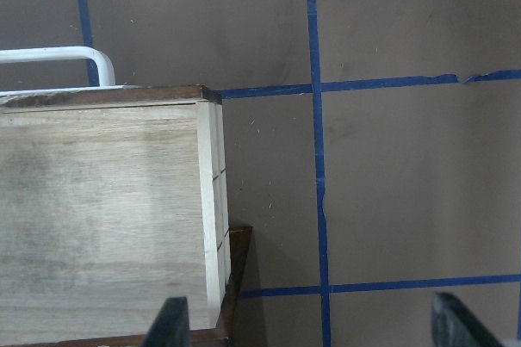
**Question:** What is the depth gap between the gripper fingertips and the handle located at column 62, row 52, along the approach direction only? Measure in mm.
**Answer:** 138

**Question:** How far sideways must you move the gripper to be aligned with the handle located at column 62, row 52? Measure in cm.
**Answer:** left by 17

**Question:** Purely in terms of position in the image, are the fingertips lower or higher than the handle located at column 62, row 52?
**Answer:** lower

